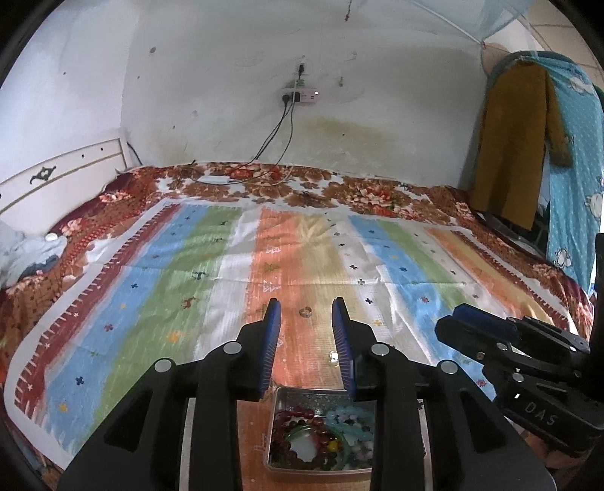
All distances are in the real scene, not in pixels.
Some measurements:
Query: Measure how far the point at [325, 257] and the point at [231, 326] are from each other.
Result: 0.302 m.
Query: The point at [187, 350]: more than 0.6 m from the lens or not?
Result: No.
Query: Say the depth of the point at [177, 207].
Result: 0.718 m.
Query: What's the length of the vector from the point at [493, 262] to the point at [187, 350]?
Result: 1.009 m.
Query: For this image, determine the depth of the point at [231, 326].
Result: 0.338 m.
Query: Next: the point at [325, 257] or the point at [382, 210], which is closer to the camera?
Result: The point at [325, 257].
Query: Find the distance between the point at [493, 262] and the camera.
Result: 0.697 m.
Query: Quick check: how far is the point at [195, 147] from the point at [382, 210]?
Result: 0.964 m.
